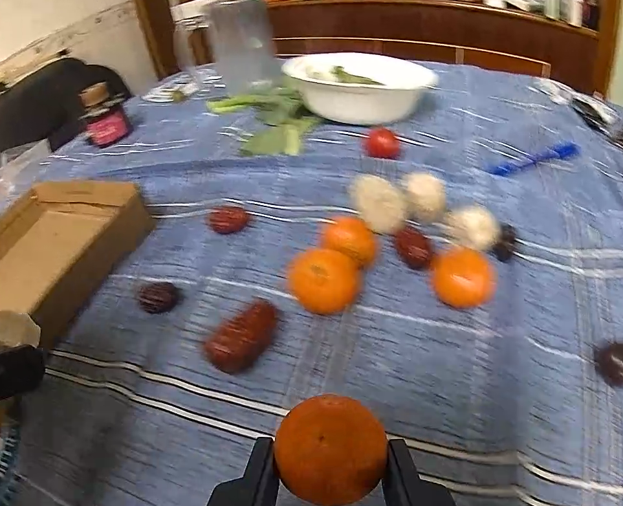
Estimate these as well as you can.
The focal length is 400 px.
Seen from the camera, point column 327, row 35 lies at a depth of 0.936 metres.
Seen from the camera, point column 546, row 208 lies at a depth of 0.259 metres.
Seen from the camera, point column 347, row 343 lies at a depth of 0.201 metres.
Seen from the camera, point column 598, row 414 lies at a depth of 0.147 metres.
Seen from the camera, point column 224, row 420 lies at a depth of 0.176 metres.
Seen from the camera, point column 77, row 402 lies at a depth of 0.193 metres.
